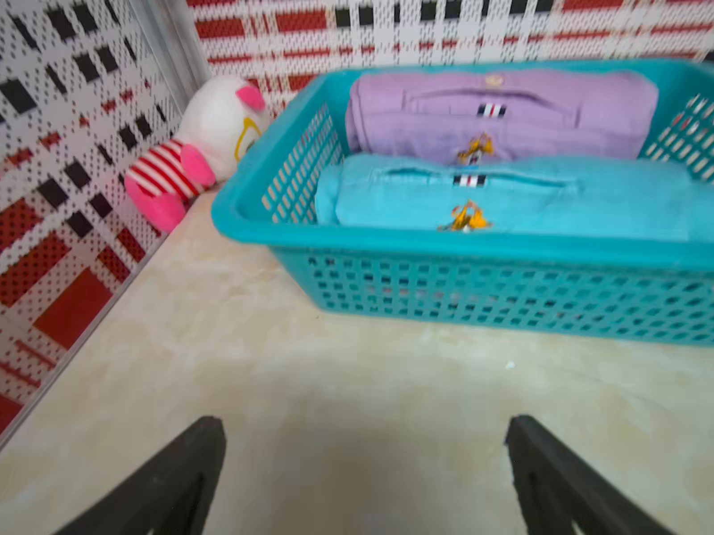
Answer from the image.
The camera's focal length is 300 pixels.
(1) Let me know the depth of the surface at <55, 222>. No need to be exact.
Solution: In this image, the depth of the surface at <55, 222> is roughly 29 cm.
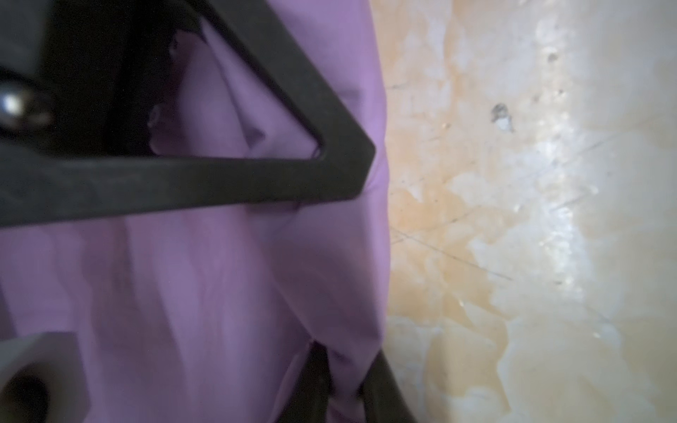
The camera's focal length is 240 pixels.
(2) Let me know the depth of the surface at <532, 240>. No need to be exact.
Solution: In this image, the depth of the surface at <532, 240> is roughly 8 cm.
